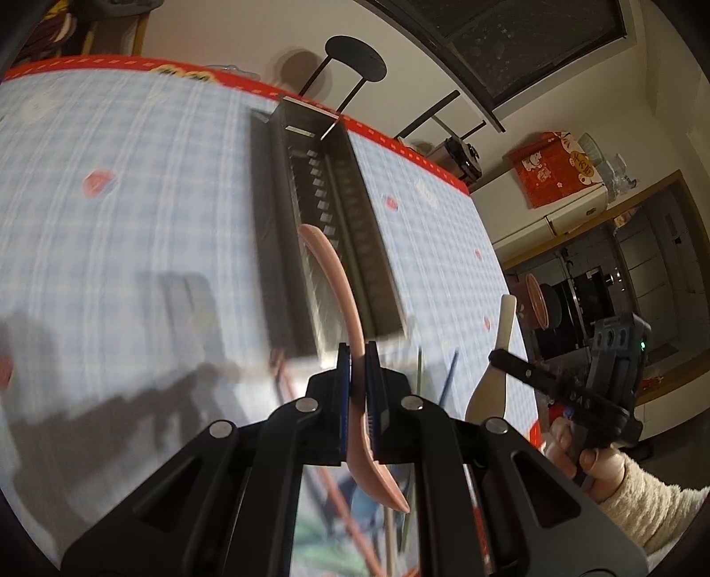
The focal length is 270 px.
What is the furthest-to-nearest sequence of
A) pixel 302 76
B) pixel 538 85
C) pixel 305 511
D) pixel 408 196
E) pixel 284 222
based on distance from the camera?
pixel 538 85, pixel 302 76, pixel 408 196, pixel 284 222, pixel 305 511

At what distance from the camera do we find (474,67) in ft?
3.456

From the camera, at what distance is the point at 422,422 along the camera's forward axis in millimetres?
70

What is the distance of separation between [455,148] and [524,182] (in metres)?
0.728

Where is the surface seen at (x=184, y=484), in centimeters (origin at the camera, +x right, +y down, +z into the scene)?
(-4.3, 5.0, 4.5)

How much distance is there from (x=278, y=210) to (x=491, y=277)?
1.605 feet

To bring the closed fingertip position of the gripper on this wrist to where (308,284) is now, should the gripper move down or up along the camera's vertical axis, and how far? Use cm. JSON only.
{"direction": "up", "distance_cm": 3.6}

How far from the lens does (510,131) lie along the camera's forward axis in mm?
1412

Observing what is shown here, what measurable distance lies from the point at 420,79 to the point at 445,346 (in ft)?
4.146

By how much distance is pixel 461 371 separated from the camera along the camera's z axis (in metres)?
0.344

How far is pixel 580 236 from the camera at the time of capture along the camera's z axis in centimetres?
167.5

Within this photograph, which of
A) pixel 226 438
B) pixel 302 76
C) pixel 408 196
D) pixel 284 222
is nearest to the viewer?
pixel 226 438

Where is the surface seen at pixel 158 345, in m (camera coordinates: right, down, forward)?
(-0.126, 0.038, 0.139)

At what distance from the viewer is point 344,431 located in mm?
70

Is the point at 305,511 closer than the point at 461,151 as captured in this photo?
Yes

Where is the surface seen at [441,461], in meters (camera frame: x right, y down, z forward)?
(0.021, 0.042, 0.053)

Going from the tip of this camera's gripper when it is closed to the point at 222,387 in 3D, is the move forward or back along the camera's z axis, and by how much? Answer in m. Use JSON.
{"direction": "forward", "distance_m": 0.028}

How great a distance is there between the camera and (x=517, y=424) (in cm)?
41.8

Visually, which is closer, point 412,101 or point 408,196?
point 408,196

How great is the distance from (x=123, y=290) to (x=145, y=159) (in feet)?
0.389

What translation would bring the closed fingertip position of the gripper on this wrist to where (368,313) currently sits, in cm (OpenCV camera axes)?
(1.3, -0.8, 12.9)

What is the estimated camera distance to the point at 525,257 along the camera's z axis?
1.900 m

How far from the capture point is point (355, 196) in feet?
0.924

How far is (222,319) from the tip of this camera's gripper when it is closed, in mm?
104

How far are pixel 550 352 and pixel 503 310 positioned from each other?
12.246ft

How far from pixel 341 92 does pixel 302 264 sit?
119.6cm

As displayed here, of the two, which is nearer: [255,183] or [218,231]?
[218,231]
